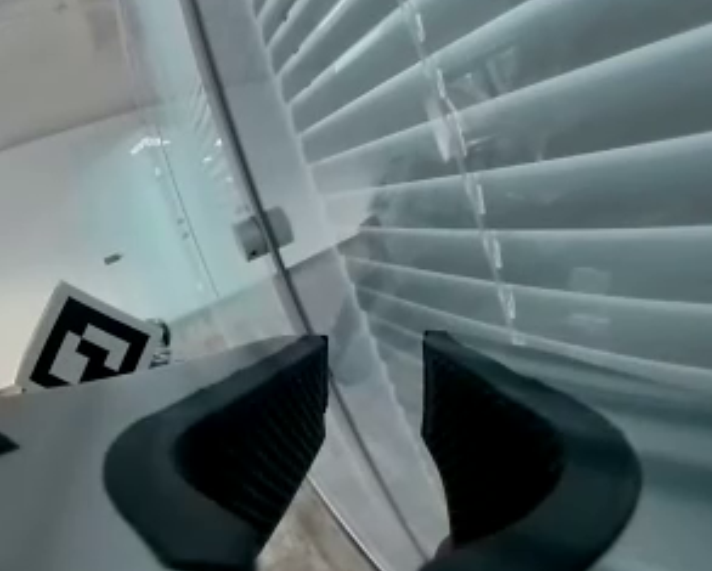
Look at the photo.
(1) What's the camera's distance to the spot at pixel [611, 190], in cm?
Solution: ~8.5 centimeters
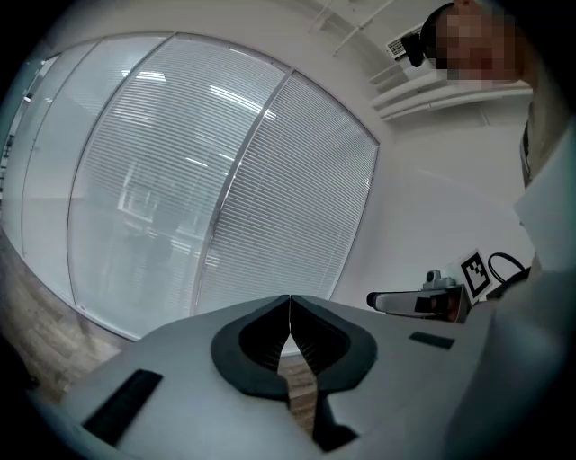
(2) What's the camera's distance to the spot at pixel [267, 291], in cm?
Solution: ~94.7 centimeters
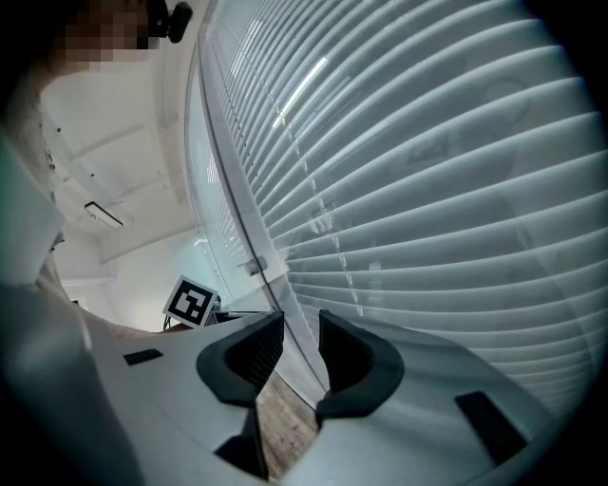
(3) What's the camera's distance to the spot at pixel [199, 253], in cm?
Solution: ~198.3 centimeters
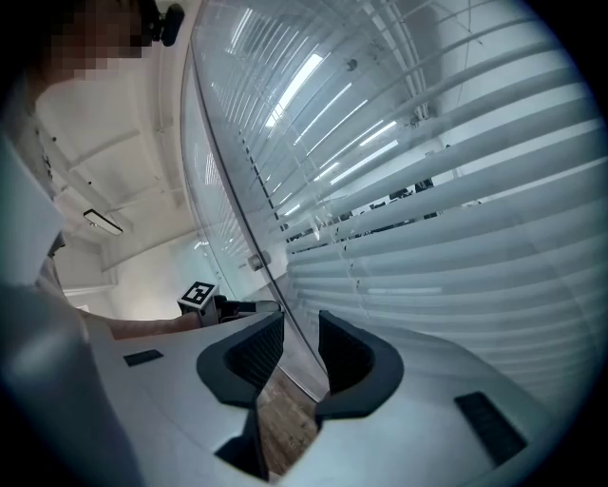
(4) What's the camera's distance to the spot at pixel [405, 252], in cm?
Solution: ~11.6 centimeters
